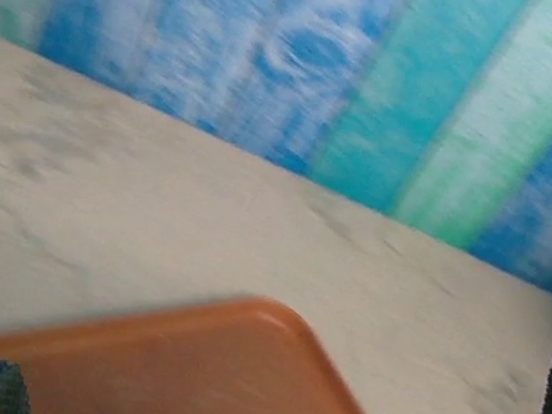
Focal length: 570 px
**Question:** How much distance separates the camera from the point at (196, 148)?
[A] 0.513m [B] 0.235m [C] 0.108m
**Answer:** A

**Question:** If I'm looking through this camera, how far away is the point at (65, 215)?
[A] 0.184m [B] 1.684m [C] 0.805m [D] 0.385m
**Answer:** D

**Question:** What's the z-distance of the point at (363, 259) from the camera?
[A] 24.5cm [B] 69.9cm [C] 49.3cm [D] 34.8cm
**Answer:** C

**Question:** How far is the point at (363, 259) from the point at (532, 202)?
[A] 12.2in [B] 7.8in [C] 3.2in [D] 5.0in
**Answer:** B

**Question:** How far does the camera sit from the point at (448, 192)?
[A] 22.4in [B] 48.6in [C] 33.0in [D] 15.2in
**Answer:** A

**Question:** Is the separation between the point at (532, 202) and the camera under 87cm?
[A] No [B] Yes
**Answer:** B

